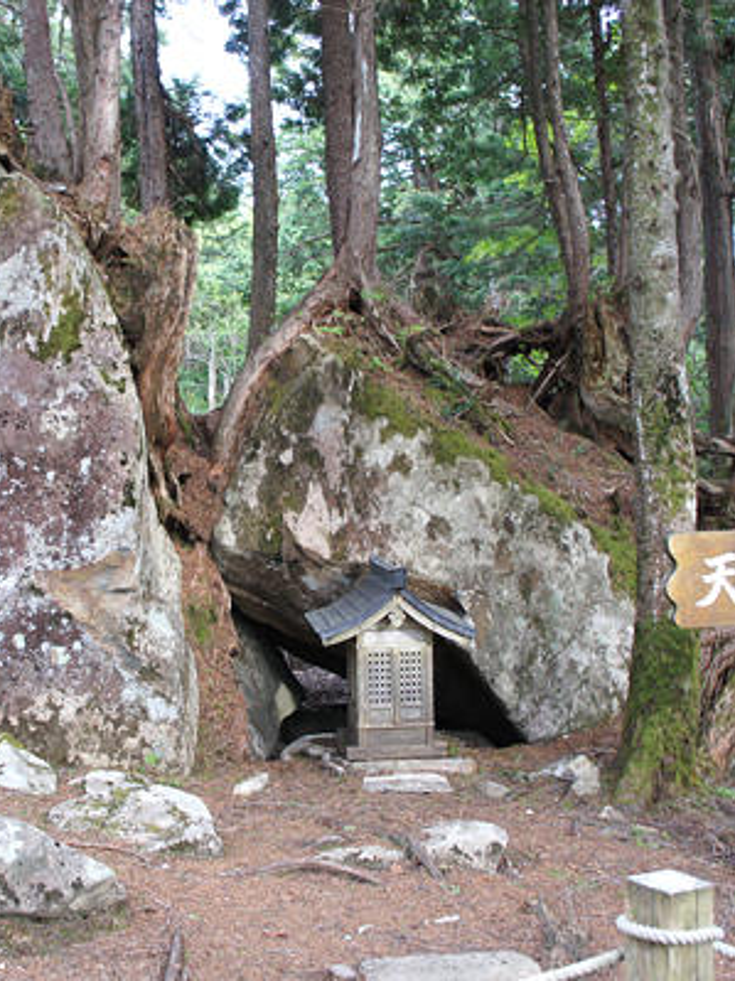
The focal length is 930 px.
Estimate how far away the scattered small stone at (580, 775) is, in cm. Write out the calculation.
Edge pixels: (561, 762), (596, 795)
True span ≈ 33.7 cm
Span in the image = √((596 − 561)² + (795 − 762)²) = 48 px
Depth = focal length × true span ÷ span in the image = 930 × 33.7 ÷ 48 = 652.9 cm
